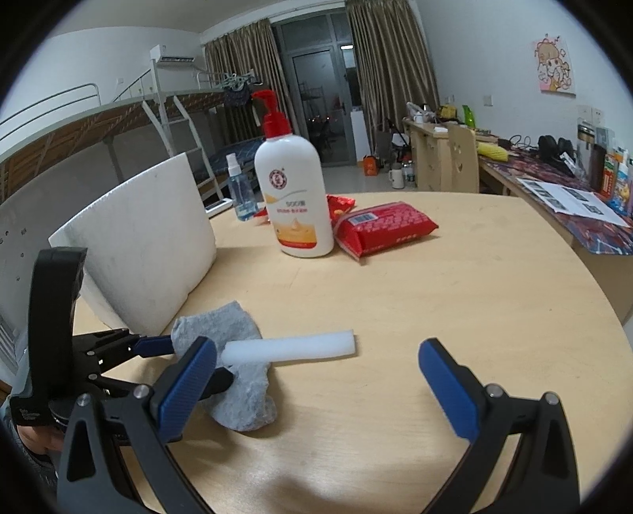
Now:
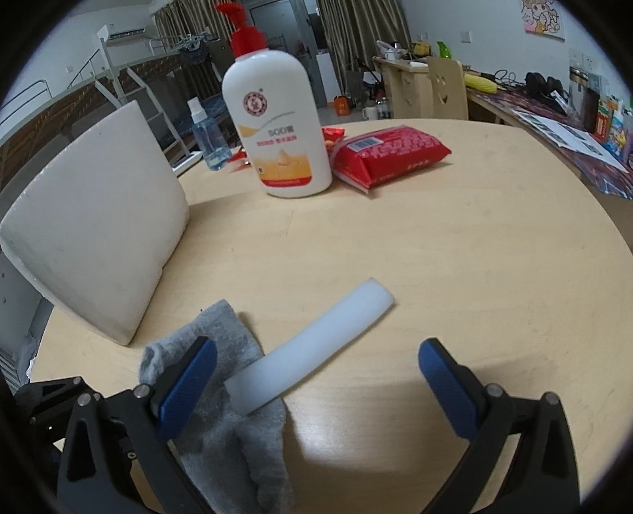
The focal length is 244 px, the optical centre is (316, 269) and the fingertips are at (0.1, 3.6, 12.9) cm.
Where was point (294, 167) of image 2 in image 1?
[303, 233]
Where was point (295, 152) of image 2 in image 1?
[305, 222]
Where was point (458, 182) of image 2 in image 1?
[439, 254]
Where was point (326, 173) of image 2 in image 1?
[328, 241]
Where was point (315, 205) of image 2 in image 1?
[316, 266]
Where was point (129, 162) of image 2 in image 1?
[174, 205]
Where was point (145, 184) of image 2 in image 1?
[184, 224]
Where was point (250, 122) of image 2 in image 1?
[273, 193]
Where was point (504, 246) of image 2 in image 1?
[463, 311]
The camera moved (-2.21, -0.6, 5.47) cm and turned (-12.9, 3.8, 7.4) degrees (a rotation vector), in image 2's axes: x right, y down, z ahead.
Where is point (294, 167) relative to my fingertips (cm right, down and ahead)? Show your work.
In image 1: (303, 233)
Lens distortion: small
Corrected for the turn = (303, 233) rotated by (12.9, -3.8, -7.4) degrees = (277, 177)
Disparity in x = 277 − 294 = -17 px
Pixels from centre = 277 − 316 = -39 px
Depth = (focal length × move right − pixels from centre × move ahead) ÷ disparity = (244 × (-2.21) − (-39) × 5.47) ÷ (-17) = (-539.24 − (-213.33)) ÷ (-17) = -325.91 ÷ (-17) = 19.2 cm
Right of the camera ≈ -1.9 cm
Down from the camera ≈ -8.6 cm
From the fingertips = (right, down, depth) − fingertips = (-1.9, -8.6, 19.2) − (0.1, 3.6, 12.9) = (-2.0, -12.2, 6.3) cm
Between the fingers? no
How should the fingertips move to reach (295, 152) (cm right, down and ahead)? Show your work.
In image 1: (305, 222)
Lens distortion: small
Corrected for the turn = (305, 222) rotated by (12.9, -3.8, -7.4) degrees = (277, 164)
Disparity in x = 277 − 295 = -18 px
Pixels from centre = 277 − 316 = -39 px
Depth = (focal length × move right − pixels from centre × move ahead) ÷ disparity = (244 × (-2.21) − (-39) × 5.47) ÷ (-18) = (-539.24 − (-213.33)) ÷ (-18) = -325.91 ÷ (-18) = 18.1 cm
Right of the camera ≈ -1.8 cm
Down from the camera ≈ -9.5 cm
From the fingertips = (right, down, depth) − fingertips = (-1.8, -9.5, 18.1) − (0.1, 3.6, 12.9) = (-1.9, -13.1, 5.2) cm
Between the fingers? no
